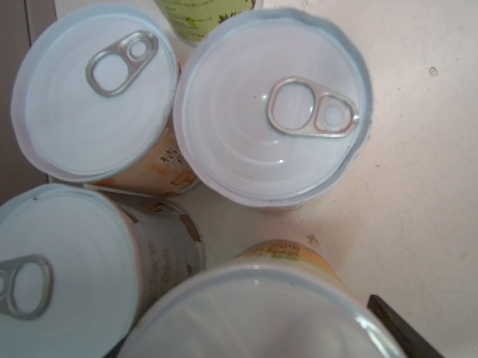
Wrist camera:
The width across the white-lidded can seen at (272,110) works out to 7.3 centimeters.
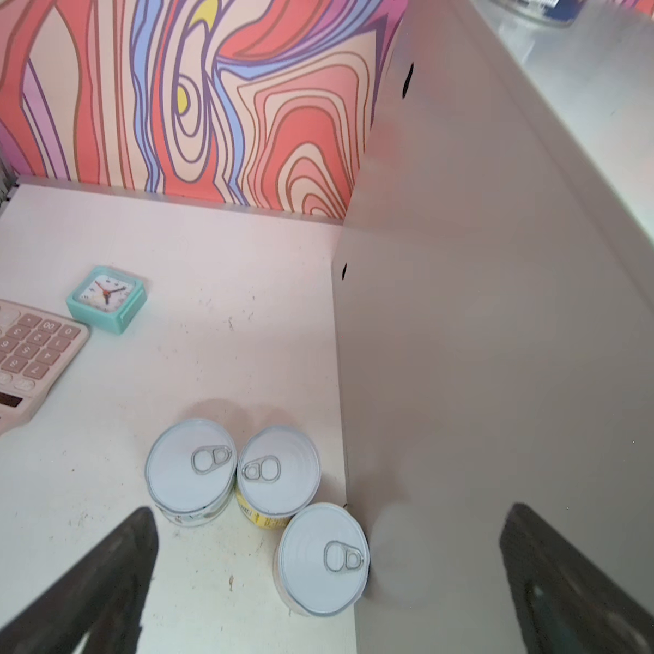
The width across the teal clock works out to 7.2 centimeters.
